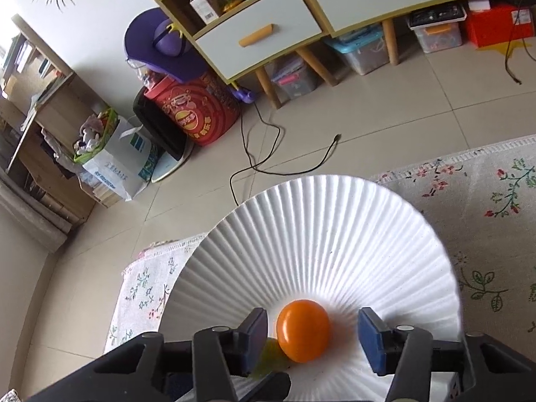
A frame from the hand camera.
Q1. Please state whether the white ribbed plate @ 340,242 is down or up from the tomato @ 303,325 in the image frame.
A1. Up

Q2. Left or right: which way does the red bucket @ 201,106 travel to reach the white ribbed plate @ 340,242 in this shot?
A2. Right

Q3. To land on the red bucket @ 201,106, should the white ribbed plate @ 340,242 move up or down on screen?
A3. Up

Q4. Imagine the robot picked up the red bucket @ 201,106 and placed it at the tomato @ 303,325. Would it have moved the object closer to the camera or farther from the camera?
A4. Closer

